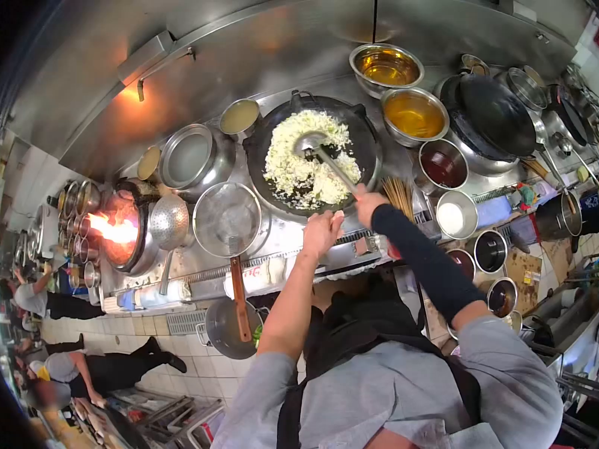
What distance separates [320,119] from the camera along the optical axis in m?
0.79

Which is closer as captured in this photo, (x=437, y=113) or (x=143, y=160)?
(x=437, y=113)

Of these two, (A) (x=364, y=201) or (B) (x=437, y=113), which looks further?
(B) (x=437, y=113)

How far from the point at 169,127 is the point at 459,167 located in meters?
1.57

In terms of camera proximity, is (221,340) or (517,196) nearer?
(517,196)

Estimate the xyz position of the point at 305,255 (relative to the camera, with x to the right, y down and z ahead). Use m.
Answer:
(0.016, 0.078, 0.580)

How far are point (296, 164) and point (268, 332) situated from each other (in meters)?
0.61

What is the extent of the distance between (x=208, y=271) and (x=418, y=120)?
3.401 ft

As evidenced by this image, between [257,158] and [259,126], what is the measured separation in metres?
0.13

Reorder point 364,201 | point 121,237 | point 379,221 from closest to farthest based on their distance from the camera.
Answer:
1. point 379,221
2. point 364,201
3. point 121,237

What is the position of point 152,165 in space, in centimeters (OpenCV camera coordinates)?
(-76.1, -29.8, 98.2)

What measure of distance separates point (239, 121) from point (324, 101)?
1.261ft

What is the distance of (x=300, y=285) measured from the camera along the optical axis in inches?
20.25

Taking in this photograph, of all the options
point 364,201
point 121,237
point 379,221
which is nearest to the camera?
point 379,221

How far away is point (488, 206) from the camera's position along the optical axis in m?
0.70

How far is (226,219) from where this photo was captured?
0.94m

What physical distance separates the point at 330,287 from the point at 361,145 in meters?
1.12

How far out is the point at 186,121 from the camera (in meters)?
1.23

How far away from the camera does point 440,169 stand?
73.5 cm

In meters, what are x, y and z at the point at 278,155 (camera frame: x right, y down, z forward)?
(-0.081, -0.255, 0.830)

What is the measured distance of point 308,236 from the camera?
62.7 cm

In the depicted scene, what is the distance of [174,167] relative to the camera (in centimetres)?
97.0

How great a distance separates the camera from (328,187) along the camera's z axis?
2.496 ft
